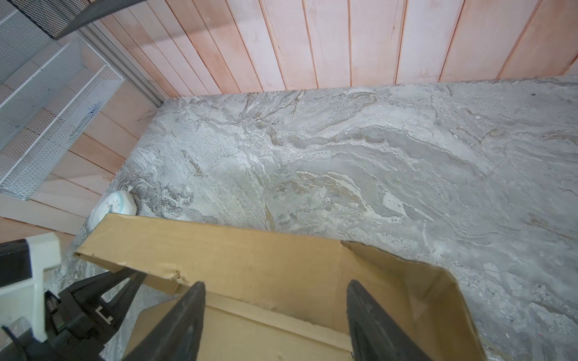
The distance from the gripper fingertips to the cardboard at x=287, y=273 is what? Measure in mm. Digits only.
52
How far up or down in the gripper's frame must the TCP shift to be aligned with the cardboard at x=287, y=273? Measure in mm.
34 down
